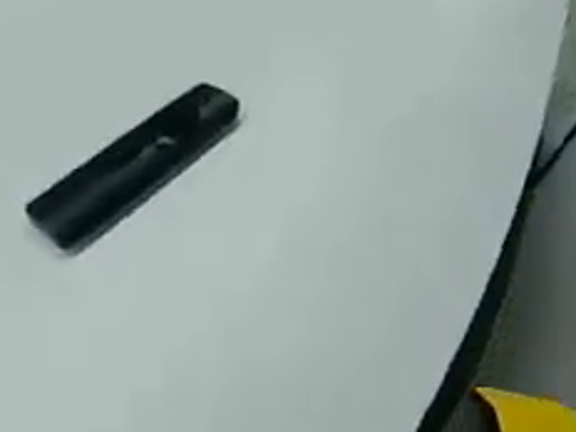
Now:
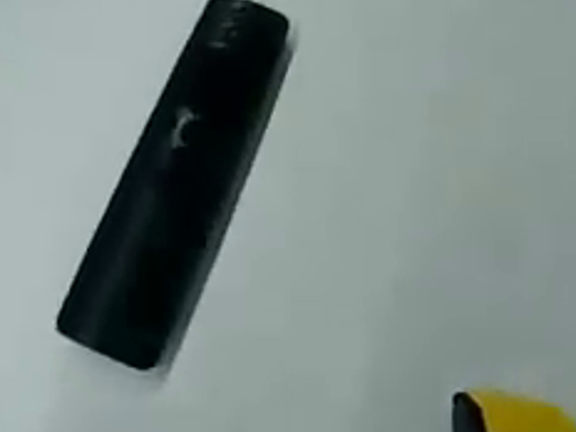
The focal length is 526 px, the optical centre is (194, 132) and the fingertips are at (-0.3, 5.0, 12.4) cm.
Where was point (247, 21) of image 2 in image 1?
[217, 98]
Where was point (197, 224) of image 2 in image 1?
[135, 185]
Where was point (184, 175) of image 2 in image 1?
[149, 166]
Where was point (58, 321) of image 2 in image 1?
[28, 206]
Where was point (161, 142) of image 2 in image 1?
[143, 146]
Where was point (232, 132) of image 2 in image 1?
[179, 153]
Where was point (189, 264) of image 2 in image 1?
[119, 205]
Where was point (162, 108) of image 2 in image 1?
[144, 127]
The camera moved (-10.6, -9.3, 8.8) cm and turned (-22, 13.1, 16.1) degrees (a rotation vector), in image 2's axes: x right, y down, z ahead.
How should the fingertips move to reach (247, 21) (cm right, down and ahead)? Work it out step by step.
Match in image 1: (217, 98)
Lens distortion: small
With the camera's turn undone = (217, 98) rotated by (22, -13.1, -16.1) degrees = (49, -110)
Parallax in x = 49 − 247 = -198 px
Pixels from centre = 49 − 194 = -145 px
Depth = (focal length × move right − pixels from centre × move ahead) ÷ parallax = (526 × (-10.6) − (-145) × 8.8) ÷ (-198) = (-5575.6 − (-1276)) ÷ (-198) = -4299.6 ÷ (-198) = 21.7 cm
Right of the camera = (x − centre x) × depth ÷ focal length = (247 − 194) × 21.7 ÷ 526 = 2.2 cm
Down from the camera = (y − centre y) × depth ÷ focal length = (21 − 132) × 21.7 ÷ 526 = -4.6 cm
Offset = (right, down, depth) − fingertips = (2.2, -4.6, 21.7) − (-0.3, 5.0, 12.4) = (2.5, -9.6, 9.3) cm
Between the fingers? no
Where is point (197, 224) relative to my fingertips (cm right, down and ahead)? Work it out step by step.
Match in image 1: (135, 185)
Lens distortion: small
With the camera's turn undone = (135, 185) rotated by (22, -13.1, -16.1) degrees = (-7, 12)
Parallax in y = 12 − 224 = -212 px
Pixels from centre = 12 − 132 = -120 px
Depth = (focal length × move down − pixels from centre × move ahead) ÷ parallax = (526 × (-9.3) − (-120) × 8.8) ÷ (-212) = (-4891.8 − (-1056)) ÷ (-212) = -3835.8 ÷ (-212) = 18.1 cm
Right of the camera = (x − centre x) × depth ÷ focal length = (197 − 194) × 18.1 ÷ 526 = 0.1 cm
Down from the camera = (y − centre y) × depth ÷ focal length = (224 − 132) × 18.1 ÷ 526 = 3.2 cm
Offset = (right, down, depth) − fingertips = (0.1, 3.2, 18.1) − (-0.3, 5.0, 12.4) = (0.4, -1.8, 5.7) cm
Between the fingers? no
